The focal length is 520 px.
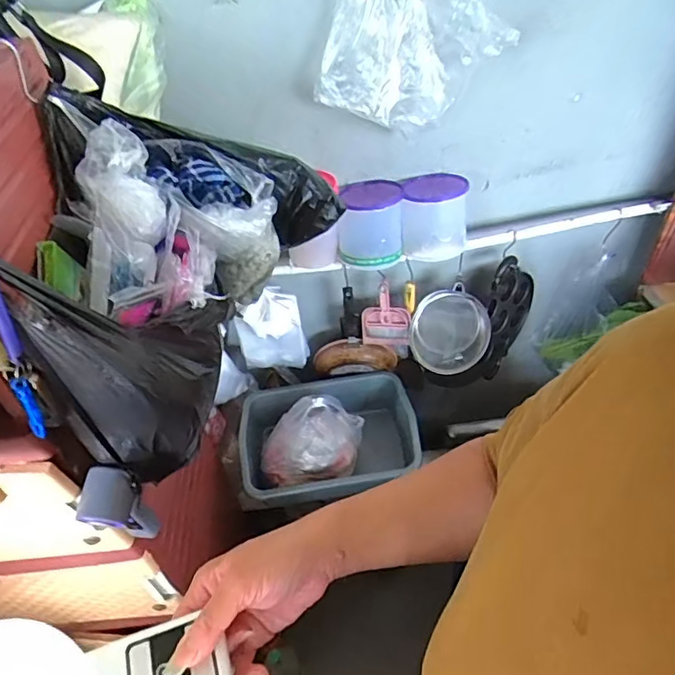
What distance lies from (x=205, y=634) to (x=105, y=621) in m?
0.816

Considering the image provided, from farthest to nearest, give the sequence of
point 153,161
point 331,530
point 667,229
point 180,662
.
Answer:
1. point 667,229
2. point 153,161
3. point 331,530
4. point 180,662

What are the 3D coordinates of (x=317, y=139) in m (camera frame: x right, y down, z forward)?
(-0.043, -0.419, 1.092)

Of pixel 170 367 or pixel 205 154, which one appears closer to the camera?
pixel 170 367

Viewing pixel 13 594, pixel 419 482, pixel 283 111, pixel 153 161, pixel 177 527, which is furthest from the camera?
pixel 177 527

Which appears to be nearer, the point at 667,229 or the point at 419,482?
the point at 419,482

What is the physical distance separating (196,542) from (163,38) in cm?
126.1

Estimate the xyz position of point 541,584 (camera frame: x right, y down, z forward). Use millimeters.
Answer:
(96, 117, 244)

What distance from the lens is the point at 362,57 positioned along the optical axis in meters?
0.896

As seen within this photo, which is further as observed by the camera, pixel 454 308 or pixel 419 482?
pixel 454 308

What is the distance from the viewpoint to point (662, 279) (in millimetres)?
1270

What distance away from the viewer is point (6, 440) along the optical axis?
555 mm

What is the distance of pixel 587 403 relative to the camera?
10.42 inches

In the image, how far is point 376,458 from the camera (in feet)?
4.664

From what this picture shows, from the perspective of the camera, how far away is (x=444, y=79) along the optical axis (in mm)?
901

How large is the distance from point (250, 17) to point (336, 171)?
369 mm

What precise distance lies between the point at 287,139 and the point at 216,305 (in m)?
0.615

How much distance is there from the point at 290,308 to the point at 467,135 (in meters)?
0.537

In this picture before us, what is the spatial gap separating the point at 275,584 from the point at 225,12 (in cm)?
93.1

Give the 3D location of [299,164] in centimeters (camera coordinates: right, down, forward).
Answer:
(-5.3, -23.8, 71.1)

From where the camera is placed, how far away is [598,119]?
3.639ft

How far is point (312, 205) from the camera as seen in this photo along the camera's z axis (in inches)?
29.66

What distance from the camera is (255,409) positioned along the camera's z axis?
1.373 meters
